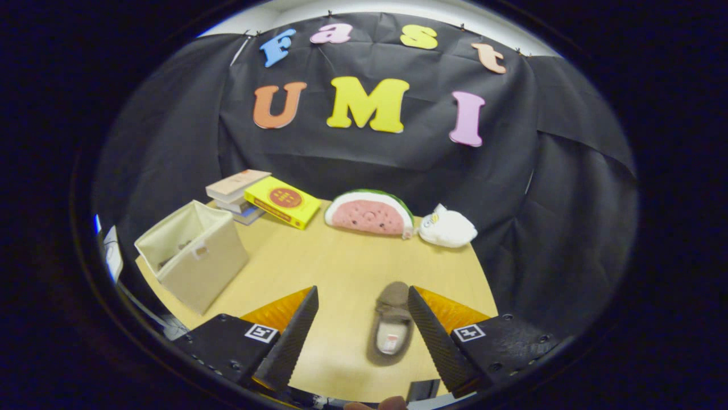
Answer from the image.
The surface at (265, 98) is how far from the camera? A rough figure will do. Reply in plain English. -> Its depth is about 71 cm.
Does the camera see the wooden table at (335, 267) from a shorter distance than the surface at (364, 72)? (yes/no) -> yes
